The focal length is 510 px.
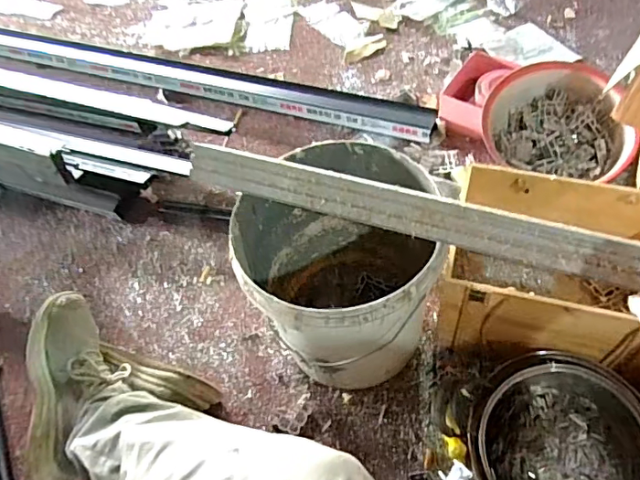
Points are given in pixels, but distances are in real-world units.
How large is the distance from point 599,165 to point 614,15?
0.791 m

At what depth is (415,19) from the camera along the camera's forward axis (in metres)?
1.573

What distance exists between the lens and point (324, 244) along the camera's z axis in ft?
3.180

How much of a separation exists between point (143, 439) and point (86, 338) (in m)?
0.240

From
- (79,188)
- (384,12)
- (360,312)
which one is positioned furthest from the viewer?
(384,12)

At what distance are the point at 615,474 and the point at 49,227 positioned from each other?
1.213 meters

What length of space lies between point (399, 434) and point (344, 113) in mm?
778

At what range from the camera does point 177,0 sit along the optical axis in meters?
1.809

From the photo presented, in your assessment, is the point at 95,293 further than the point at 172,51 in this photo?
No

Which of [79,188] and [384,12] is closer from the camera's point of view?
[79,188]

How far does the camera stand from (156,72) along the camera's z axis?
149.7 cm

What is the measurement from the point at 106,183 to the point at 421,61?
2.892 feet

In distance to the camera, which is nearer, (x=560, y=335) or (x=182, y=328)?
(x=560, y=335)

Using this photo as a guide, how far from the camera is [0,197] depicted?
1.260 meters

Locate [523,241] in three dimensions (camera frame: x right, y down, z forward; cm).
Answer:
(24.7, 0.3, 59.7)

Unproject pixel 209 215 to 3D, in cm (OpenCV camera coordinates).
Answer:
(-23.6, -5.2, 115.9)

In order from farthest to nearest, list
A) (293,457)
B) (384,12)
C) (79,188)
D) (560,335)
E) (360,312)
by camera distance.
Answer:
(384,12) → (79,188) → (560,335) → (360,312) → (293,457)

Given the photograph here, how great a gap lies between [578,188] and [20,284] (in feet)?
3.658

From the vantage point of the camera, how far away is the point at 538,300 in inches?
27.42

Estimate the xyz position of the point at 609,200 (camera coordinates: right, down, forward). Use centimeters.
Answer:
(48.4, -6.5, 81.3)

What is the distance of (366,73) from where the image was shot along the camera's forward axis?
4.753ft

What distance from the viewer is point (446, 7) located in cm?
159.8

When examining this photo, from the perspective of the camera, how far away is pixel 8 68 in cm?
157.8
